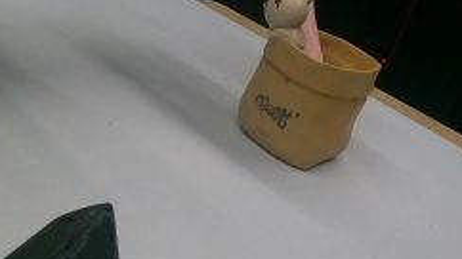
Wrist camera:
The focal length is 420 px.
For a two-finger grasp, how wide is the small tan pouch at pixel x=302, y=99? 75 mm
